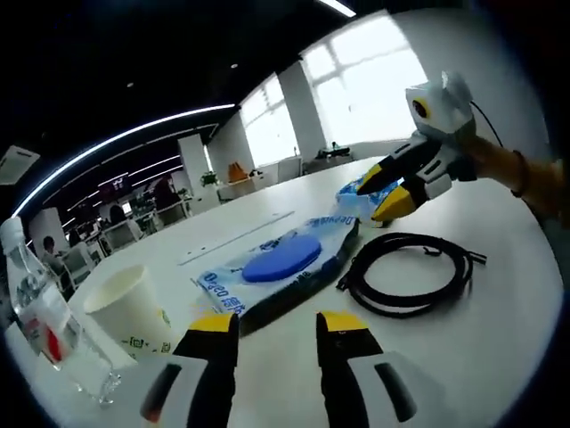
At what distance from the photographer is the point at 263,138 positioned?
3.941 m

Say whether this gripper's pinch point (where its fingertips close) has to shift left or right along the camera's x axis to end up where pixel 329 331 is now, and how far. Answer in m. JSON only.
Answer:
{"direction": "right", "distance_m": 0.025}

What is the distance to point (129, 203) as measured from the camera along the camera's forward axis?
8.243ft

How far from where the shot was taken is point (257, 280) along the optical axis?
0.199 meters

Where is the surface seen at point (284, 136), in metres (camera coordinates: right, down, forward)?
(0.040, -1.742, 3.378)

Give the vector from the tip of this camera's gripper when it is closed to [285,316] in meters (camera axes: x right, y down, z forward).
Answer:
(0.005, 0.030, 0.035)

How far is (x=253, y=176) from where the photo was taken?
3.538 meters

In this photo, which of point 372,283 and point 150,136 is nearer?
point 372,283

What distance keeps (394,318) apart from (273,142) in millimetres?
4034

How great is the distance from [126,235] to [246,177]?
7.386 ft

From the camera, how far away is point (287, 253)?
0.741 feet

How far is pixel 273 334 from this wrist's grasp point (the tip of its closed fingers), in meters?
0.043

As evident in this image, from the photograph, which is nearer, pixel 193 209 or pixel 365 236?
pixel 365 236

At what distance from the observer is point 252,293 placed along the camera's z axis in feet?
0.574

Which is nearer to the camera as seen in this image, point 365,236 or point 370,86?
point 365,236

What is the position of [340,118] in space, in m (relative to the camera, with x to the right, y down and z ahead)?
(0.820, -1.532, 2.261)

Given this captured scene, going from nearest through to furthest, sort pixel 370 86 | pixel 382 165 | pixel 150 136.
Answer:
pixel 382 165 → pixel 370 86 → pixel 150 136

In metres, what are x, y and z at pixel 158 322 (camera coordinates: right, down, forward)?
(-0.095, 0.073, 0.109)

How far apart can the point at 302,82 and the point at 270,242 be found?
3152mm

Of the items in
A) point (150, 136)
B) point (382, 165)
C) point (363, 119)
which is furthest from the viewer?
point (150, 136)

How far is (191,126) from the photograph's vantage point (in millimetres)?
4402

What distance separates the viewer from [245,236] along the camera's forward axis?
15.37 inches

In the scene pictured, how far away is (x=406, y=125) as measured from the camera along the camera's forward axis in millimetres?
1562

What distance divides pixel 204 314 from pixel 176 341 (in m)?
0.062

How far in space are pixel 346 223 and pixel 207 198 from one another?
312.0 centimetres

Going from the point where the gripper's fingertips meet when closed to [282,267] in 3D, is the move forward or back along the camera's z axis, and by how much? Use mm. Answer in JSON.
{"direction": "forward", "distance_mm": 72}

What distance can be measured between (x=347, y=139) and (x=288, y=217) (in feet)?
7.938
